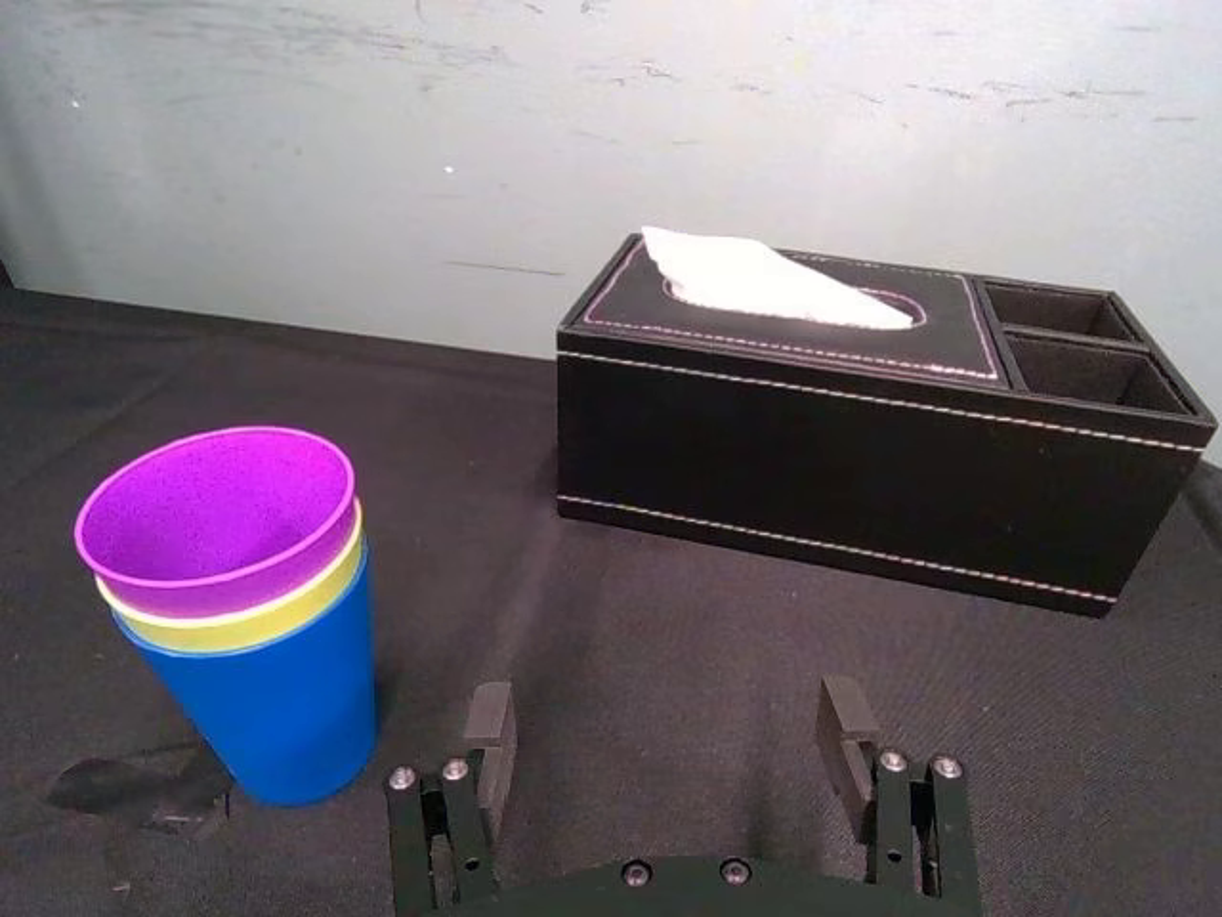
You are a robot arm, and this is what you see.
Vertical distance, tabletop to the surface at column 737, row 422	6.6 cm.
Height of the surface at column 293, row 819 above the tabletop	0.0 cm.
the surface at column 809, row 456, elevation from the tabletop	5.6 cm.
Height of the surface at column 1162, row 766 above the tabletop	0.0 cm.
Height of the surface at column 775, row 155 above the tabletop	8.1 cm.
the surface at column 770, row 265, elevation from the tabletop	11.0 cm.
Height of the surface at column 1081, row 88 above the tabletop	14.6 cm.
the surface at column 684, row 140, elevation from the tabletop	8.5 cm.
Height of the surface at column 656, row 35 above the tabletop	16.1 cm.
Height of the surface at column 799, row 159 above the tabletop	7.9 cm.
